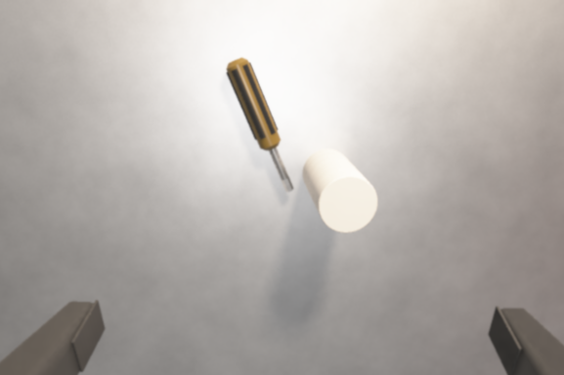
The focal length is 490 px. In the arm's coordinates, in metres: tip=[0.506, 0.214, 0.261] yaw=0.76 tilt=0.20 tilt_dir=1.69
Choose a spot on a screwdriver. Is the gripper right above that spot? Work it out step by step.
Screwdriver: pixel (257, 112)
Going straight down, the gripper lands at: (258, 139)
Error right in the image ≈ -0.001 m
Error up in the image ≈ 0.018 m
Image right, in the arm's axes = (cos(yaw), sin(yaw)) = (cos(0.76), sin(0.76)) = (0.725, 0.689)
Image up, in the arm's axes = (-sin(yaw), cos(yaw)) = (-0.689, 0.725)
Move = error right * image right + error up * image up = -0.001 * (0.725, 0.689) + 0.018 * (-0.689, 0.725) = (-0.013, 0.012) m
Goal = tip + move = (0.506, 0.214) + (-0.013, 0.012) = (0.493, 0.226) m
Distance to move = sqrt((-0.013)^2 + 0.012^2) = 0.018 m
Lined up (within 0.02 m)? 0.018 < 0.02, so yes
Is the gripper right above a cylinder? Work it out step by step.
Cylinder: pixel (339, 191)
Going straight down, the gripper lands at: (258, 139)
Error right in the image ≈ 0.045 m
Error up in the image ≈ -0.021 m
Image right, in the arm's axes = (cos(yaw), sin(yaw)) = (cos(0.76), sin(0.76)) = (0.725, 0.689)
Image up, in the arm's axes = (-sin(yaw), cos(yaw)) = (-0.689, 0.725)
Move = error right * image right + error up * image up = 0.045 * (0.725, 0.689) + (-0.021) * (-0.689, 0.725) = (0.047, 0.016) m
Goal = tip + move = (0.506, 0.214) + (0.047, 0.016) = (0.553, 0.230) m
Distance to move = sqrt(0.047^2 + 0.016^2) = 0.050 m
Lined up (within 0.02 m)? 0.050 >= 0.02, so no
